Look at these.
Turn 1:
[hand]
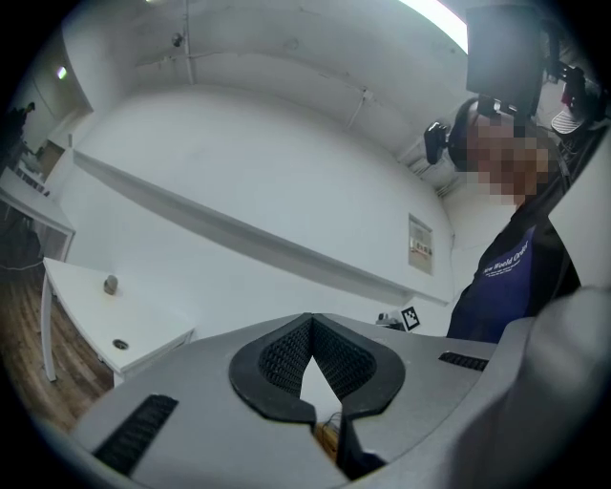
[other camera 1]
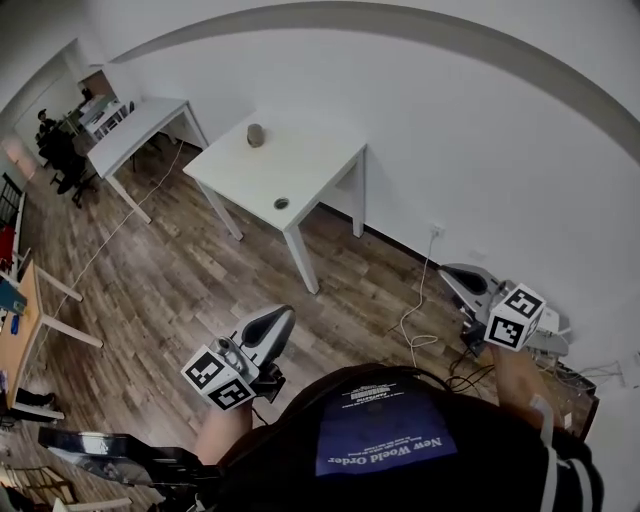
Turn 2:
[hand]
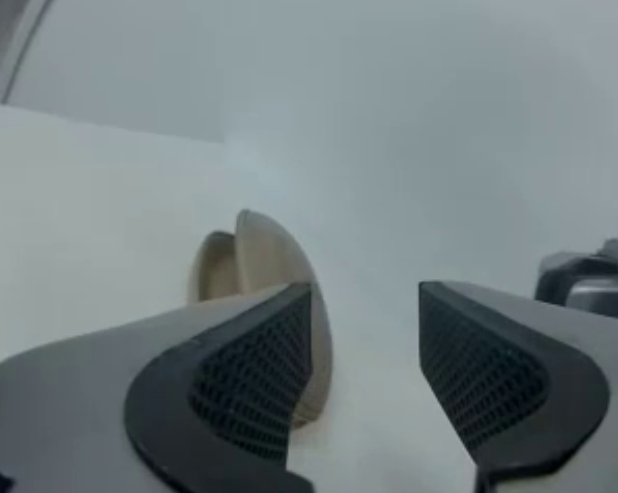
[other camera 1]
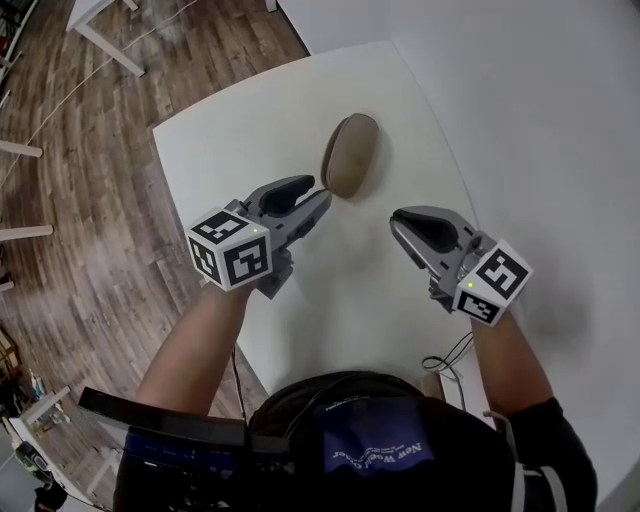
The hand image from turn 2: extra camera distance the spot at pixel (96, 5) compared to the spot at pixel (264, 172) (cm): 14.4
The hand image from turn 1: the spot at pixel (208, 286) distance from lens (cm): 80.7
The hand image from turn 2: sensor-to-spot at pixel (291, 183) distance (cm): 47.4
